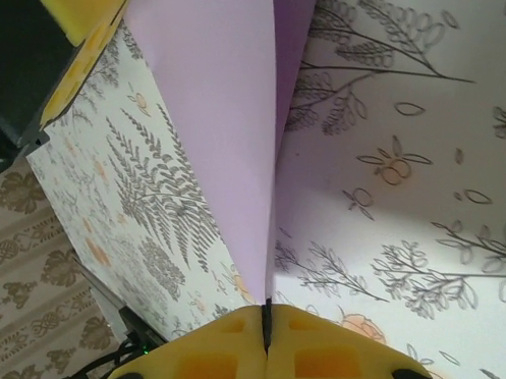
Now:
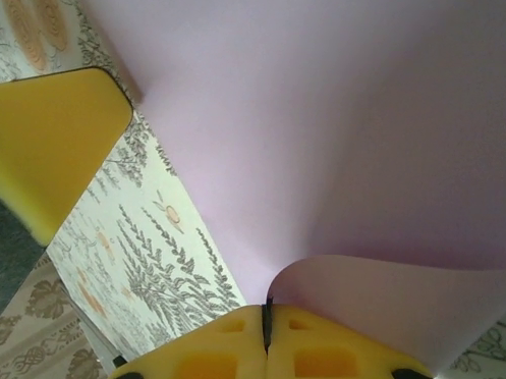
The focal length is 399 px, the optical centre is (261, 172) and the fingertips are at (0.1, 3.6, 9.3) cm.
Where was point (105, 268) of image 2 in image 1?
[103, 201]
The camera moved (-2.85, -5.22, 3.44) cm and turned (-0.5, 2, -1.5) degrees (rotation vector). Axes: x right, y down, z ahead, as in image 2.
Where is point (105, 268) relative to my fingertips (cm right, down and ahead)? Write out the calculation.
Match in image 1: (103, 201)
Lens distortion: small
Corrected for the turn = (103, 201) rotated by (0.5, -2, 1.5) degrees = (86, 194)
Disparity in y = 194 - 268 = -74 px
Pixels from centre = 194 - 172 = 22 px
Depth = (focal length * move down - pixels from centre * move ahead) / disparity = (399 * (-5.22) - 22 * 3.44) / (-74) = (-2082.78 - 75.68) / (-74) = -2158.46 / (-74) = 29.2 cm
Right of the camera = (x - centre x) * depth / focal length = (105 - 261) * 29.2 / 399 = -11.4 cm
Down from the camera = (y - centre y) * depth / focal length = (268 - 172) * 29.2 / 399 = 7.0 cm
Offset = (right, down, depth) - fingertips = (-11.4, 7.0, 29.2) - (0.1, 3.6, 9.3) = (-11.5, 3.4, 19.9) cm
Between the fingers? no
